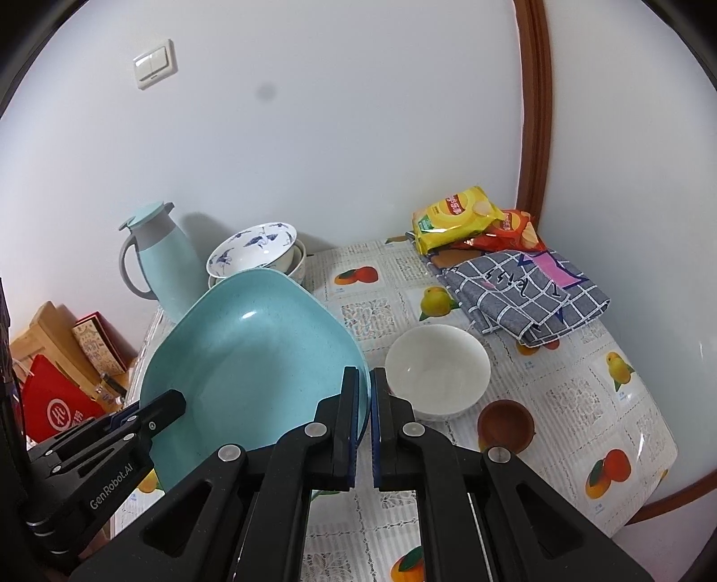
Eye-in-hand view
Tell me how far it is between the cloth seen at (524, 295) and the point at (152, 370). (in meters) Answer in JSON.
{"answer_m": 0.480}
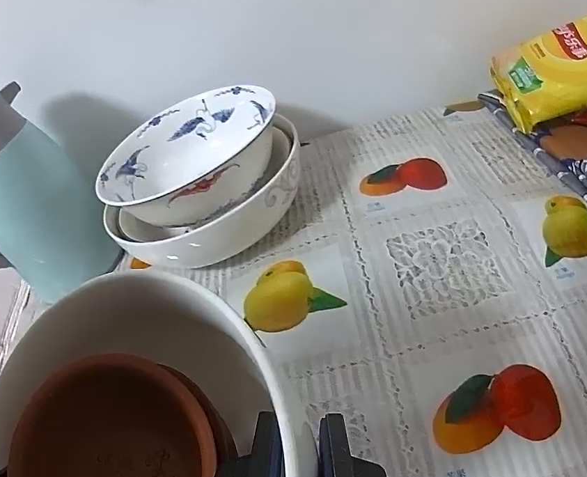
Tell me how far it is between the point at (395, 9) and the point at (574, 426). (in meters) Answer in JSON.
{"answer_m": 0.424}
